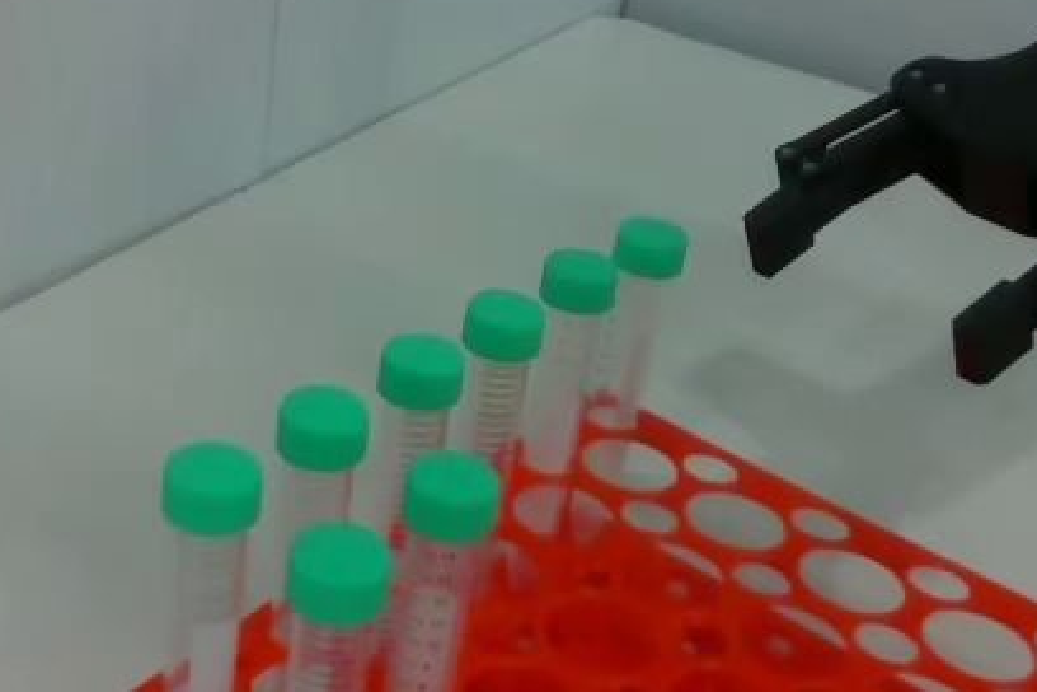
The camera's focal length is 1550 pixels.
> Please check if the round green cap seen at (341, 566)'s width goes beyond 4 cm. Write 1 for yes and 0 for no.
0
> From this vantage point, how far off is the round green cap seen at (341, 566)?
about 29.1 cm
